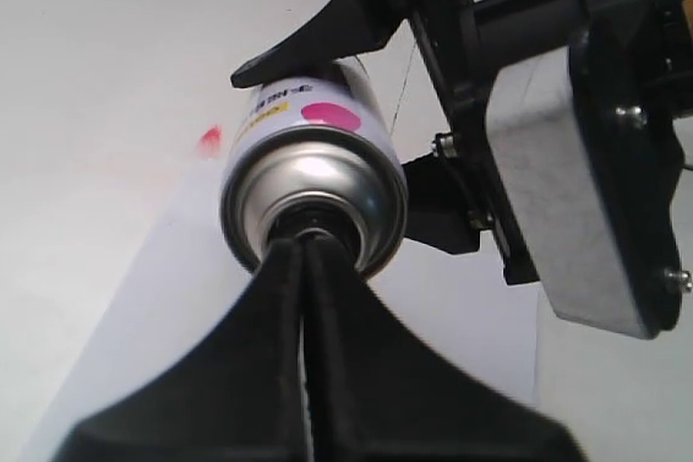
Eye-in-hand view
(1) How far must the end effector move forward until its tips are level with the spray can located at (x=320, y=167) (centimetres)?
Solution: Around 4.4 cm forward.
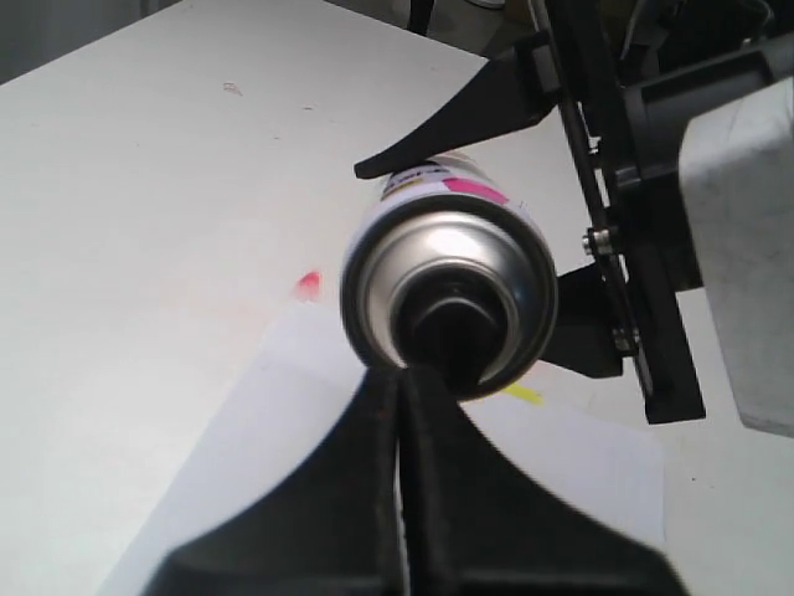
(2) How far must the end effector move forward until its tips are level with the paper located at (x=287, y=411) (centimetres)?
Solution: Around 16.9 cm forward.
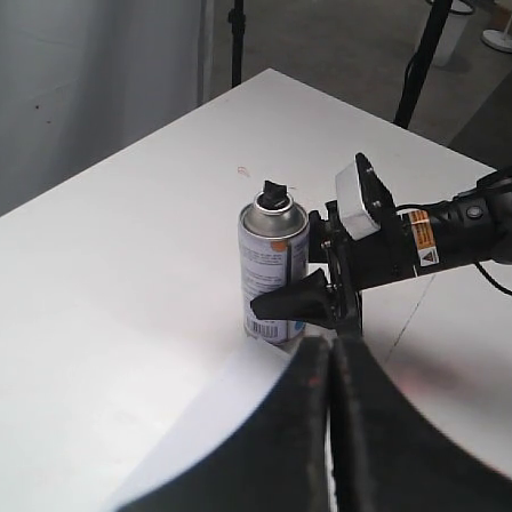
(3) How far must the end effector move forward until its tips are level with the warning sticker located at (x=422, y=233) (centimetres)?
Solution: Around 29.5 cm forward.
